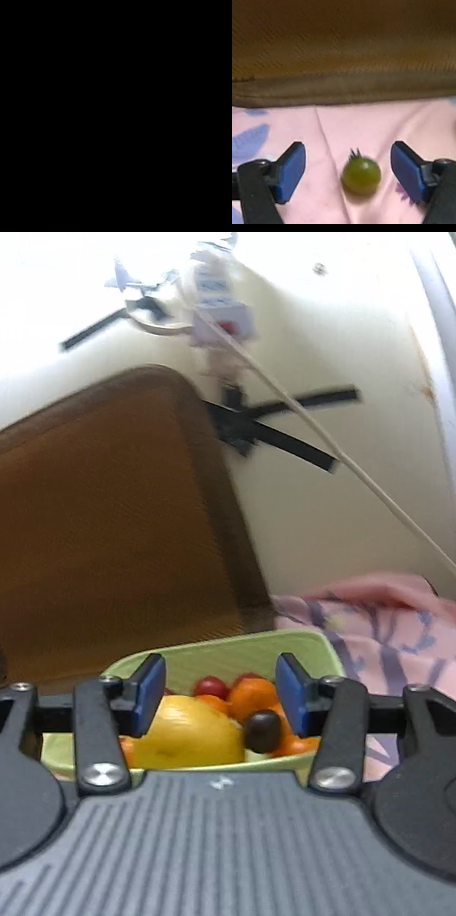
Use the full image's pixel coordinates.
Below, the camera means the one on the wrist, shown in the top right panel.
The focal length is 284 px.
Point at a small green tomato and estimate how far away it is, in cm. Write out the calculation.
Position in the image: (360, 174)
Opposite edges: (343, 167), (380, 182)
Apparent size = √((380 - 343)² + (182 - 167)²) = 40 px
Physical size ≈ 2.6 cm
Distance from the camera = focal length · physical size / apparent size = 284 · 2.6 / 40 = 18.5 cm
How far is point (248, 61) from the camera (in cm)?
30.3
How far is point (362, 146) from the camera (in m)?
0.228
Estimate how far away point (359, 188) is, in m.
0.178
